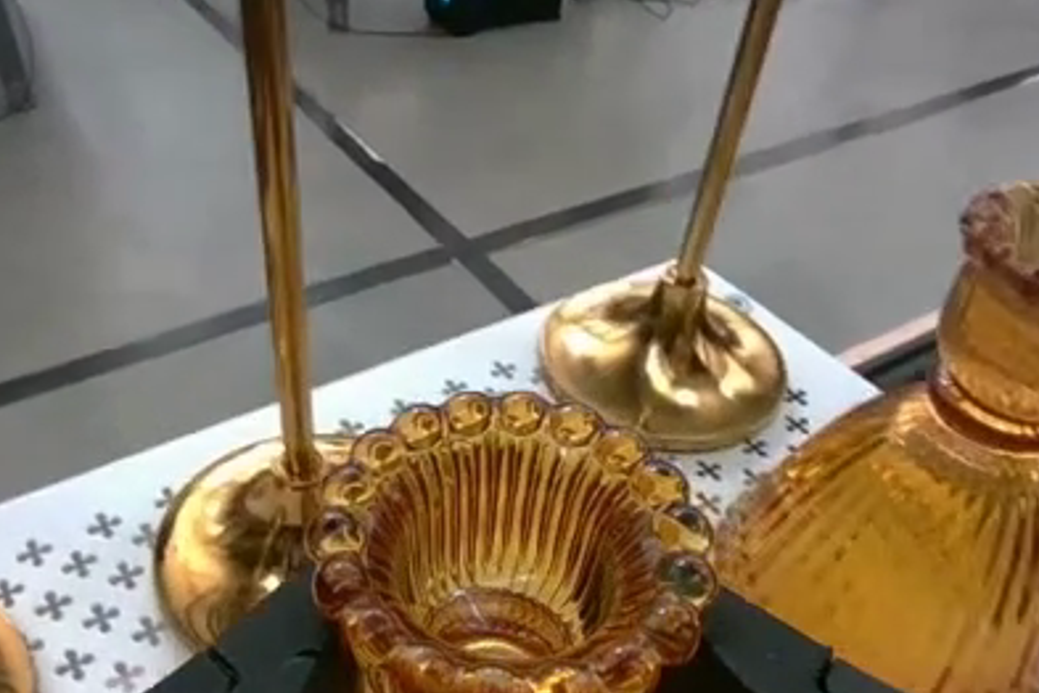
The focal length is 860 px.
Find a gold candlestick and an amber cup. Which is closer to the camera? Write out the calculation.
Gold candlestick: at (656, 353), depth ≈ 22.3 cm
Amber cup: at (516, 585), depth ≈ 9.9 cm
Depths: 9.9 < 22.3
Closer: amber cup
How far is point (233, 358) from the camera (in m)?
1.739
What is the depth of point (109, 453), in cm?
154.6
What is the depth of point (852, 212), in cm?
218.5
